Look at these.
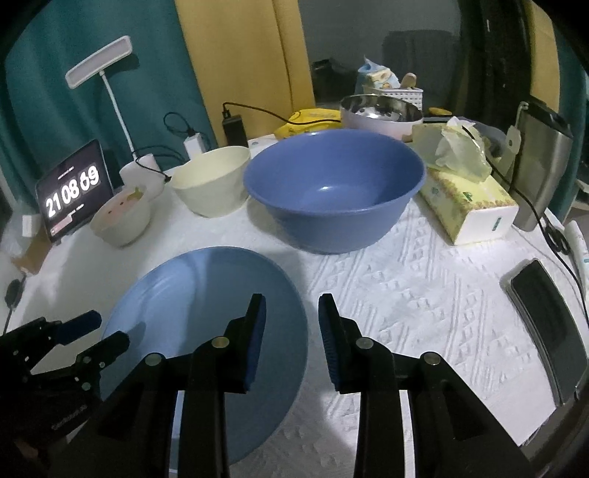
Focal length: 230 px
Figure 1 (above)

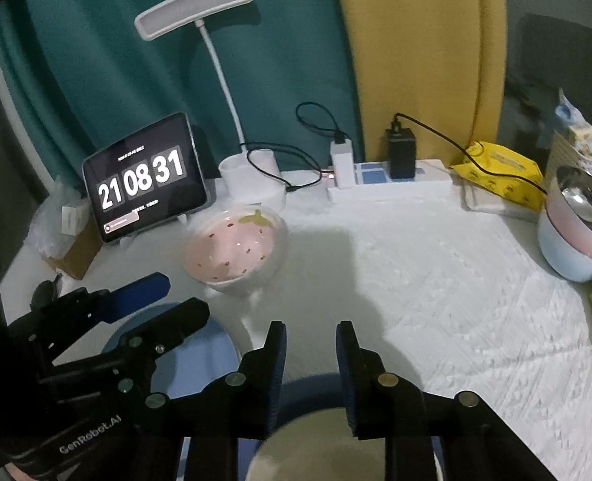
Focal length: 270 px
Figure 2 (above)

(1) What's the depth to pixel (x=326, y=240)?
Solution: approx. 334 millimeters
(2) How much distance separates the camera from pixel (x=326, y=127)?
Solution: approx. 401 millimeters
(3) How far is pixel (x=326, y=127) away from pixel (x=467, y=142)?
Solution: approx. 228 millimeters
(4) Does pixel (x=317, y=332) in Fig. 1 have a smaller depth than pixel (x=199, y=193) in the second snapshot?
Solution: yep
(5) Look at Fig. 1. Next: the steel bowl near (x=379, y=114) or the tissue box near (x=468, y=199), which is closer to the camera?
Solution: the tissue box
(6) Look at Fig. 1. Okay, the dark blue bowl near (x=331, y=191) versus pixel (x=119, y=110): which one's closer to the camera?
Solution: the dark blue bowl near (x=331, y=191)
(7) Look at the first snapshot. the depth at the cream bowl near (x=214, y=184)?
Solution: approx. 249 millimeters
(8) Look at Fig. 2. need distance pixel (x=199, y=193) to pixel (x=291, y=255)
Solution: approx. 220 millimeters
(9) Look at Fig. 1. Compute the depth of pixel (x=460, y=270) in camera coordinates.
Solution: approx. 175 millimeters
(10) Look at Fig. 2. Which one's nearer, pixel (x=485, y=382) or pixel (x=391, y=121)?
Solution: pixel (x=485, y=382)
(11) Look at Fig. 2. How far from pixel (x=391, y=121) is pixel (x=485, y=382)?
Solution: approx. 350 millimeters
